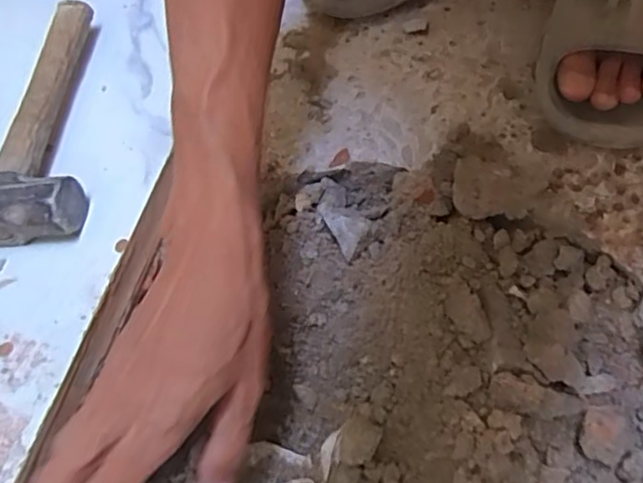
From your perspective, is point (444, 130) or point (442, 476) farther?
point (444, 130)

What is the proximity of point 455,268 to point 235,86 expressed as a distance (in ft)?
0.63

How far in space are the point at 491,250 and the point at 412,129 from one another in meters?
0.12

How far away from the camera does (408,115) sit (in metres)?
0.49

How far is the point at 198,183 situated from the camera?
13.64 inches

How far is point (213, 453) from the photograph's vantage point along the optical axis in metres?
0.36

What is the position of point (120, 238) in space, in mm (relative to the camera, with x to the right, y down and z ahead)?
(-134, -5, 434)

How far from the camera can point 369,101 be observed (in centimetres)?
50.2

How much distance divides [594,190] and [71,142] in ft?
1.30

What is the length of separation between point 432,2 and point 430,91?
10.9 centimetres

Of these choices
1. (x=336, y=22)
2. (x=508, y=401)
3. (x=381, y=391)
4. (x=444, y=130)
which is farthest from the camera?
(x=336, y=22)

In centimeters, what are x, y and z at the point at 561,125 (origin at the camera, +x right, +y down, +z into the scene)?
(18.2, -8.8, 44.1)

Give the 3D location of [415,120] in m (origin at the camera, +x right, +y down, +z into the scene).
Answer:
(0.077, -0.099, 0.484)

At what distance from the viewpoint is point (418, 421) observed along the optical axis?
1.303 feet

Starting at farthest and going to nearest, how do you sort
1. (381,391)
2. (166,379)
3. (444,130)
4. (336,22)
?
(336,22) > (444,130) > (381,391) > (166,379)

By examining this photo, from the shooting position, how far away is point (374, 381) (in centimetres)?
42.2

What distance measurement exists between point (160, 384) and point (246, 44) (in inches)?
7.40

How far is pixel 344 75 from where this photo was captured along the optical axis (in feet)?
1.71

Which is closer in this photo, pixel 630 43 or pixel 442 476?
pixel 442 476

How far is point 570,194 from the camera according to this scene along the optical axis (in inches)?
16.95

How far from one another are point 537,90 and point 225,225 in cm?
27.7

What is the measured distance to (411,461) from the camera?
0.40 metres

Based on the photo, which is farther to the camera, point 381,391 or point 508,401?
point 381,391
